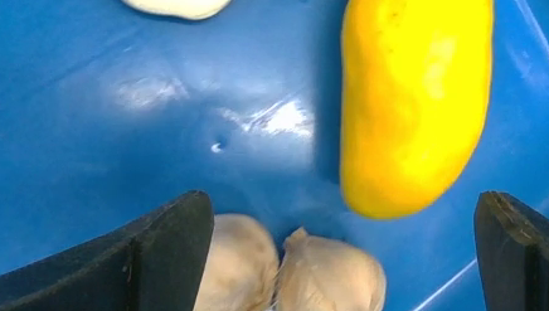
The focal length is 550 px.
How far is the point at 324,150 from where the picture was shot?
0.797 ft

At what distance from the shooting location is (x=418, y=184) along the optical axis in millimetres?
203

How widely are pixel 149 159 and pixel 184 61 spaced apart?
0.138ft

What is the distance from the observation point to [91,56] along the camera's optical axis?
0.23 metres

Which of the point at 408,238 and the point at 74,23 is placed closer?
the point at 74,23

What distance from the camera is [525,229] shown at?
0.10 metres

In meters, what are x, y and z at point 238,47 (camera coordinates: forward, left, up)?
(0.234, 0.014, 0.045)

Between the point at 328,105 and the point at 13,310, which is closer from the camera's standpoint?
the point at 13,310

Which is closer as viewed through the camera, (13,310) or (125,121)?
(13,310)

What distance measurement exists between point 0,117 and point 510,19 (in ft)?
0.73

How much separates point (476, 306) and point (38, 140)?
0.651 feet

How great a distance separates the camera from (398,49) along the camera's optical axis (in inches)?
7.66

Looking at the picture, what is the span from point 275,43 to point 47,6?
3.41 inches

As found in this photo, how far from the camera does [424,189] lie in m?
0.20

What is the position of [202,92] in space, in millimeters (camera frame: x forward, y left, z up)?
(233, 29, 26)

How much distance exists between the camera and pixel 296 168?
24.2cm

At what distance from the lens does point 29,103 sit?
0.731ft

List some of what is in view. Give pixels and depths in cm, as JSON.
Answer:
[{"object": "yellow oval fruit", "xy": [414, 71], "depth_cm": 19.3}]
